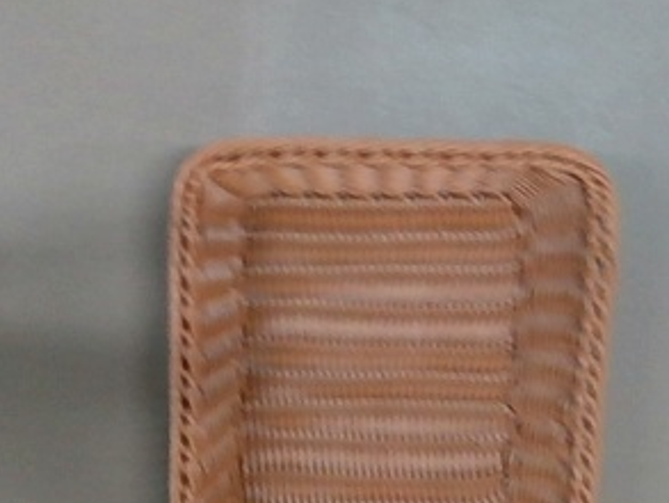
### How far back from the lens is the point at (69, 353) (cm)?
Its depth is about 55.6 cm.

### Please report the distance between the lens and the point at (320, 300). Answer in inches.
Somewhere near 21.7 in.

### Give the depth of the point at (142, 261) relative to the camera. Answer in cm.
Roughly 55.0 cm from the viewpoint.

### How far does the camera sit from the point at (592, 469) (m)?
Looks like 0.514 m.

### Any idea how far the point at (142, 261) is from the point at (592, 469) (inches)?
11.6 in or so.

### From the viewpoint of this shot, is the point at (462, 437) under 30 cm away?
no

